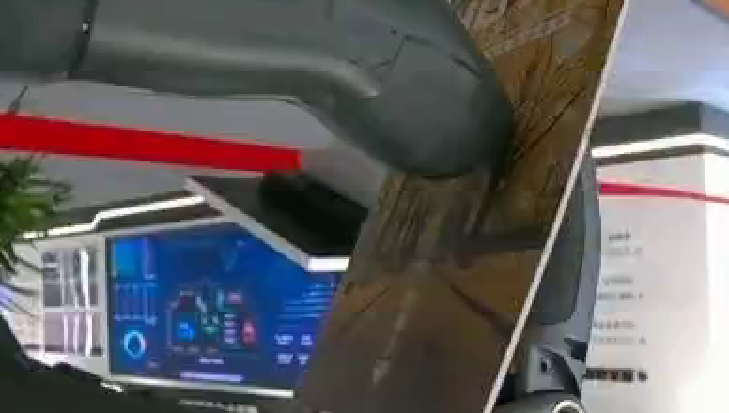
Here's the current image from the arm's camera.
What is the Euclidean distance between the spot at pixel (681, 378) and the spot at pixel (634, 398)?
1: 0.20 m 2: 0.37 m 3: 0.67 m 4: 1.24 m
2

What is the Euclidean distance between the spot at pixel (286, 380) and the spot at pixel (645, 359)?
1: 3.42 m 2: 9.81 m 3: 5.79 m 4: 16.62 m
1

Tell me if the spot at pixel (634, 398) is nearer to the camera than 2 m.
1: No 2: Yes
1

